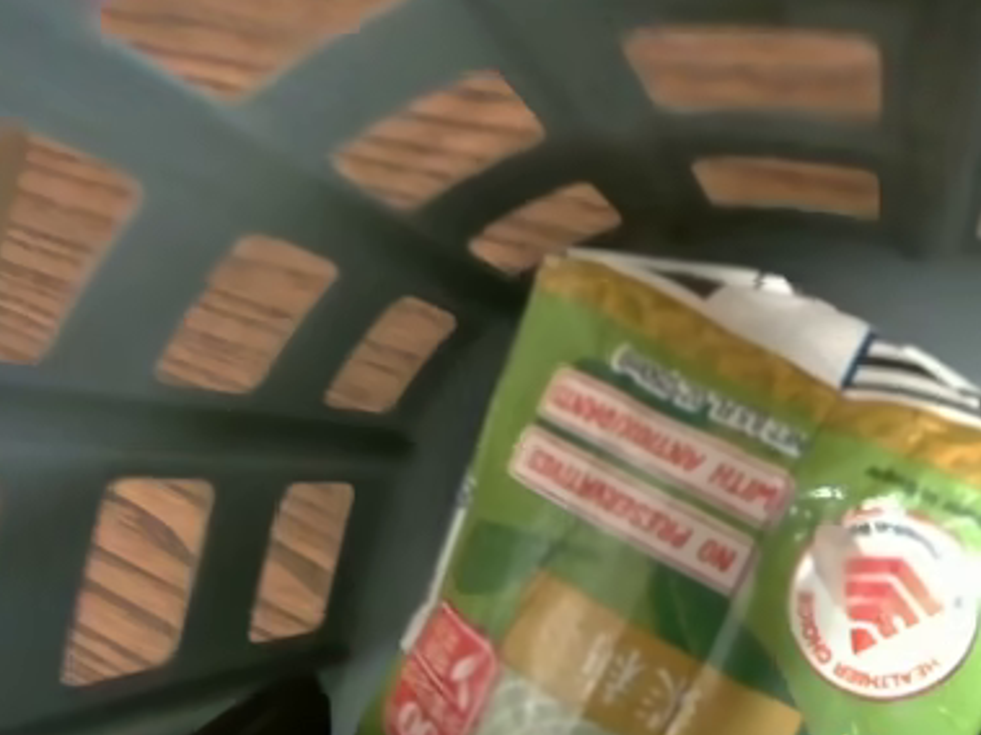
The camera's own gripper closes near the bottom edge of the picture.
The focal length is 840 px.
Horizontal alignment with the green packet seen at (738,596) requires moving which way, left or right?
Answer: right
